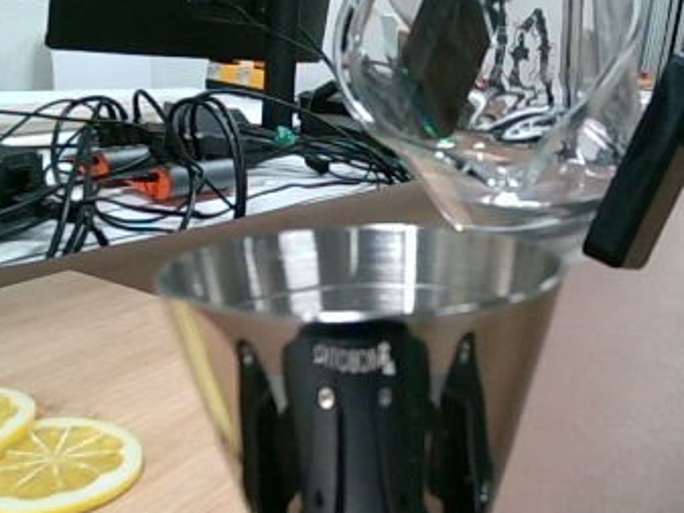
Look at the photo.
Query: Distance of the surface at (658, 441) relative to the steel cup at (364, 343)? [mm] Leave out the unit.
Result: 330
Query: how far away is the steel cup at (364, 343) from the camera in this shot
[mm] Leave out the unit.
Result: 81
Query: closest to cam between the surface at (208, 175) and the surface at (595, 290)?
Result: surface at (595, 290)
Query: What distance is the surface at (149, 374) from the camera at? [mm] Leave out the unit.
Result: 355
